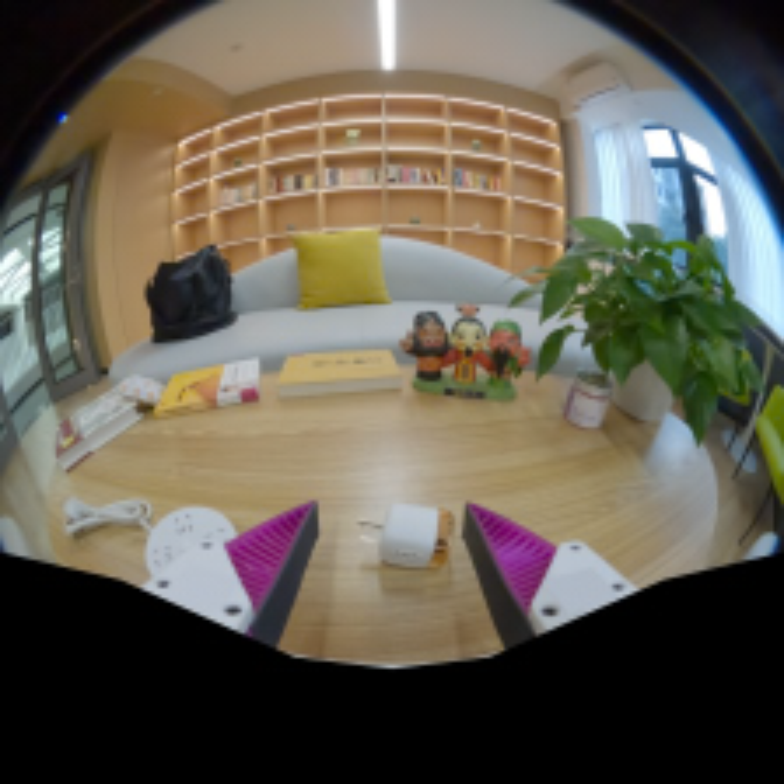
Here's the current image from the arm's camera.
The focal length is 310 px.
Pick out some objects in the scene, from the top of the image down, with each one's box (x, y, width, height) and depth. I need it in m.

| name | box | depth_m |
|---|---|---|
| wooden bookshelf | [172, 91, 392, 182] | 2.283 |
| yellow pillow | [294, 231, 98, 77] | 1.238 |
| light gray sofa | [108, 234, 484, 148] | 1.056 |
| black bag | [144, 245, 94, 98] | 0.884 |
| colorful cartoon figurine | [444, 304, 50, 81] | 0.460 |
| colorful cartoon figurine | [399, 312, 49, 70] | 0.472 |
| colorful cartoon figurine | [490, 318, 42, 78] | 0.451 |
| yellow book | [276, 350, 126, 49] | 0.517 |
| yellow book | [154, 357, 105, 59] | 0.453 |
| small labeled jar | [564, 368, 48, 59] | 0.372 |
| white plastic charger | [378, 504, 60, 63] | 0.202 |
| white round power strip | [147, 508, 91, 66] | 0.209 |

